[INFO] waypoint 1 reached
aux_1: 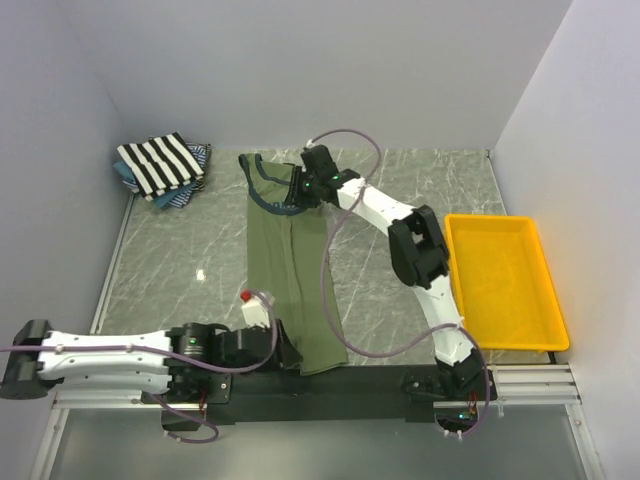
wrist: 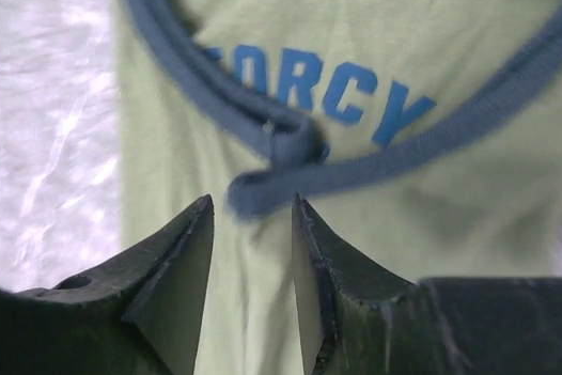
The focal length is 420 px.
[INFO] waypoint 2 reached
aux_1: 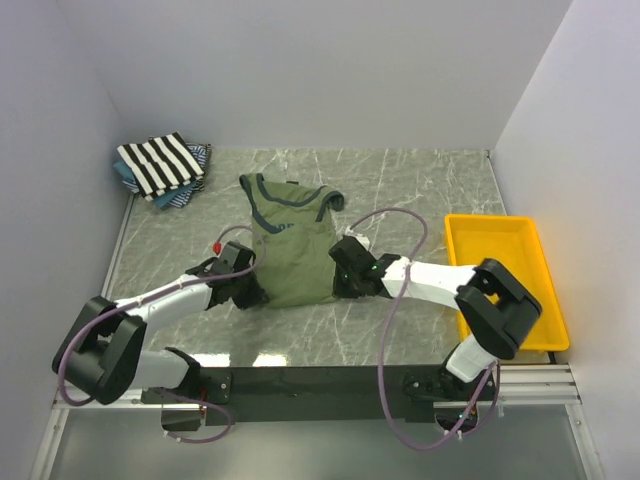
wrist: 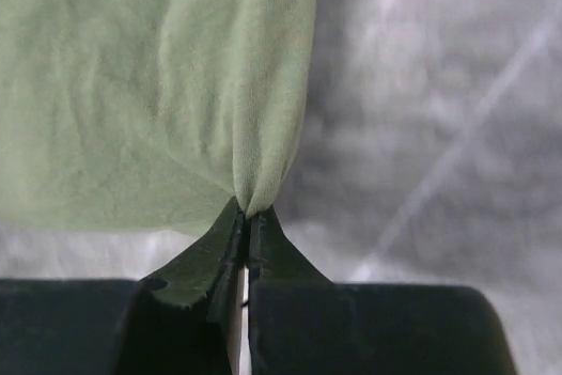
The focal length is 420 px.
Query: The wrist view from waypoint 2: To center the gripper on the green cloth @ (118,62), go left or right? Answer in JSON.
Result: {"value": "left"}
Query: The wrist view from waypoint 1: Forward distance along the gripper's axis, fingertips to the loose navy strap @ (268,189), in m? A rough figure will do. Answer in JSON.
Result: {"value_m": 0.03}
